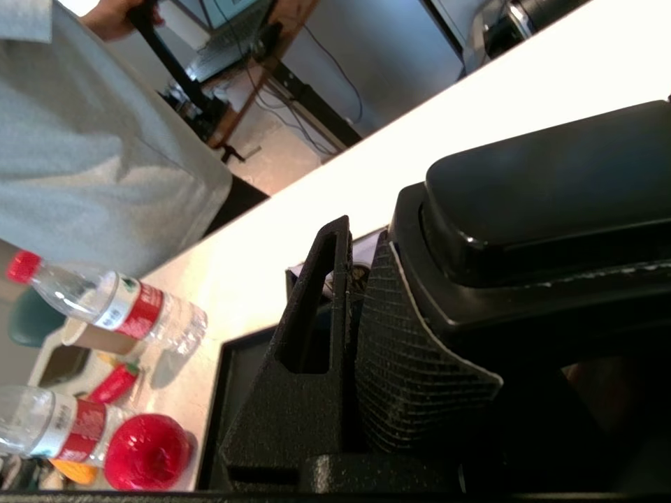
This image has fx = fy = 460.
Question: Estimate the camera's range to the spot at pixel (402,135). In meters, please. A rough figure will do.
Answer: Somewhere near 0.48 meters.

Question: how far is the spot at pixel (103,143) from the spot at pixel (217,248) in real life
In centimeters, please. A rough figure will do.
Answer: Around 24 centimeters.

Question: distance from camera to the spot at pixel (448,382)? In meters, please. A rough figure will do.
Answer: 0.07 meters from the camera.

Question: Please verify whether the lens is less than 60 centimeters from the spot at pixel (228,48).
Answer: No

